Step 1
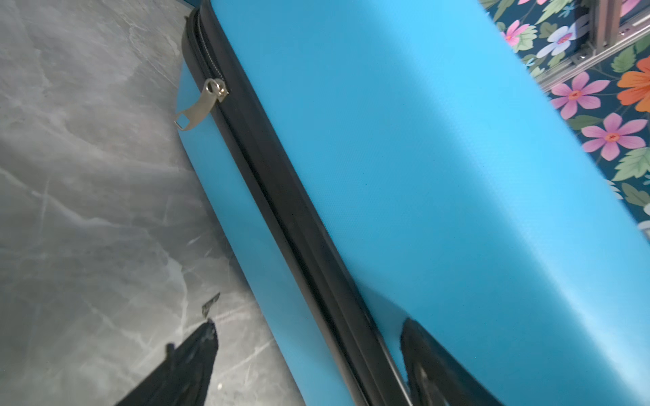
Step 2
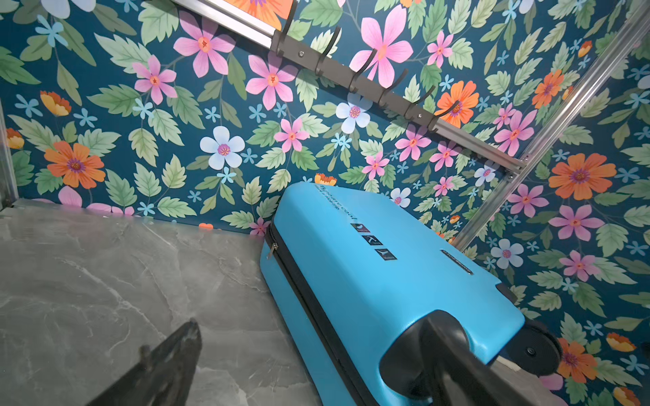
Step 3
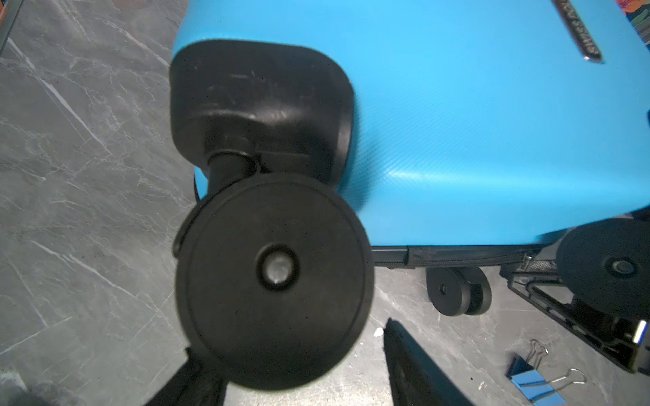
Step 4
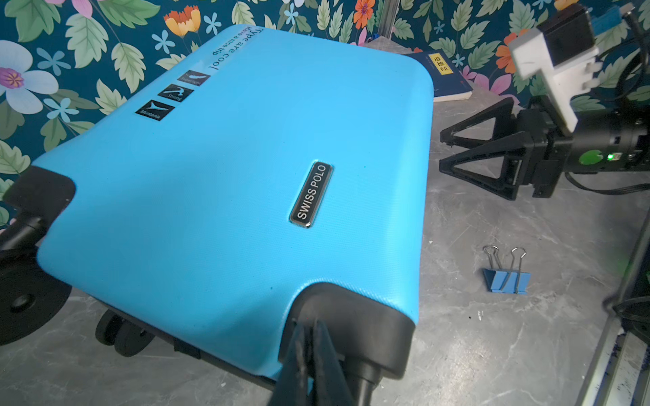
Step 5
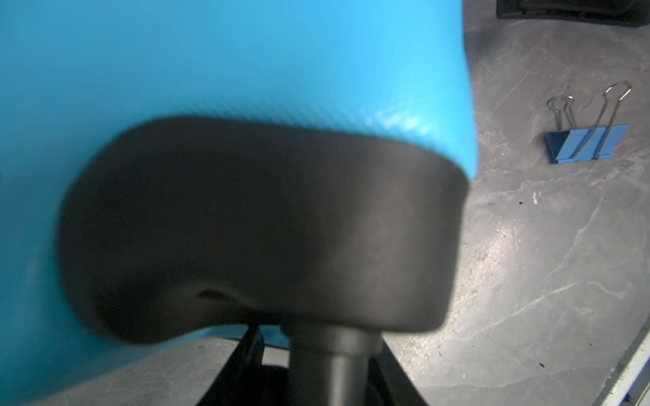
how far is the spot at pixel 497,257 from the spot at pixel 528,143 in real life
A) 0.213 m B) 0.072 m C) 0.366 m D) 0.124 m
D
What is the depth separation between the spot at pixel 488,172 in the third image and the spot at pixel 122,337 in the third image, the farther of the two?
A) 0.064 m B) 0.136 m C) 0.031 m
B
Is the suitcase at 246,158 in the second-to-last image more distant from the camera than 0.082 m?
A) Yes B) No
A
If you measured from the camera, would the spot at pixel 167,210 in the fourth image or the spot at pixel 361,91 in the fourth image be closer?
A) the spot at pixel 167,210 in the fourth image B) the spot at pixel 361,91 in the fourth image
A
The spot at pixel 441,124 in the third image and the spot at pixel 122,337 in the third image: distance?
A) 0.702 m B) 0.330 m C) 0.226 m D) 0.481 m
B
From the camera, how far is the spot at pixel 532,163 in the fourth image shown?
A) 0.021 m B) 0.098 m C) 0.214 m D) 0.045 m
C
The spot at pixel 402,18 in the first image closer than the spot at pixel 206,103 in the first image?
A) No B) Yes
B
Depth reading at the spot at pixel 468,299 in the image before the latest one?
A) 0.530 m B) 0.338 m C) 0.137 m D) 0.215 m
B
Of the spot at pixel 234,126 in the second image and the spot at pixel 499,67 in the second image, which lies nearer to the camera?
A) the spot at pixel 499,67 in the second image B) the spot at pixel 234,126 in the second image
B
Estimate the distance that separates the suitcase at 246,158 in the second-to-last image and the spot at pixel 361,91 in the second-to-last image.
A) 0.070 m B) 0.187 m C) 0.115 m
C
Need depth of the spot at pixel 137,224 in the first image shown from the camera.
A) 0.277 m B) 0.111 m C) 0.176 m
C
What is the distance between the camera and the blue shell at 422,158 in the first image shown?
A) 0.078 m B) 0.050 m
A
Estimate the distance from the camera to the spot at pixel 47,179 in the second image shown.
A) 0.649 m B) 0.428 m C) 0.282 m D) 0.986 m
B
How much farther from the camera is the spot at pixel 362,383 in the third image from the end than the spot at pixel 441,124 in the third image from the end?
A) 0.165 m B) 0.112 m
A
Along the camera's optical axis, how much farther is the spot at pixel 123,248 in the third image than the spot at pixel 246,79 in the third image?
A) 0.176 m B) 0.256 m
A
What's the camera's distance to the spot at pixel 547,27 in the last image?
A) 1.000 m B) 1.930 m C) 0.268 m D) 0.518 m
C
